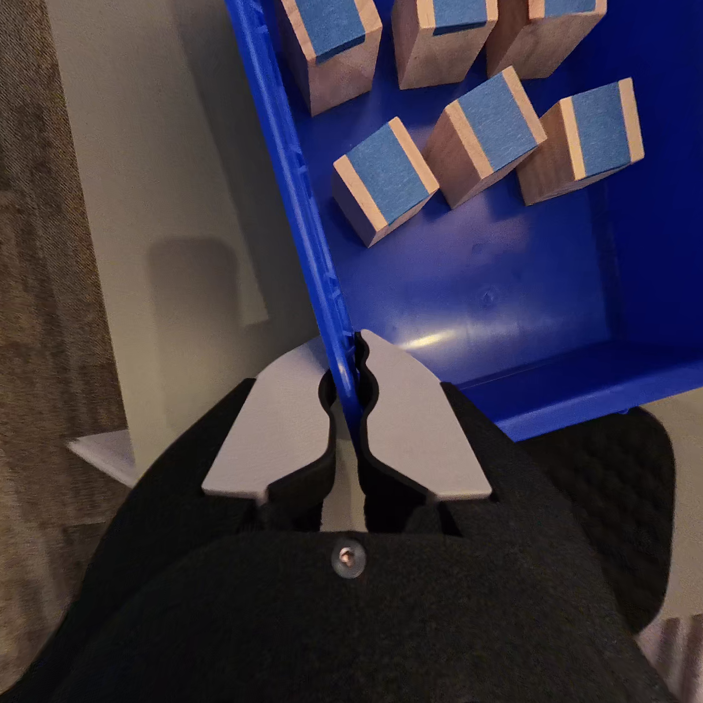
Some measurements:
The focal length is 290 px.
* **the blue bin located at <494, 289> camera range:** 190 millimeters
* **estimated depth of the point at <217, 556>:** 49 millimeters
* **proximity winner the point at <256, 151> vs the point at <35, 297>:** the point at <256, 151>
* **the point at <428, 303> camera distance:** 187 millimeters
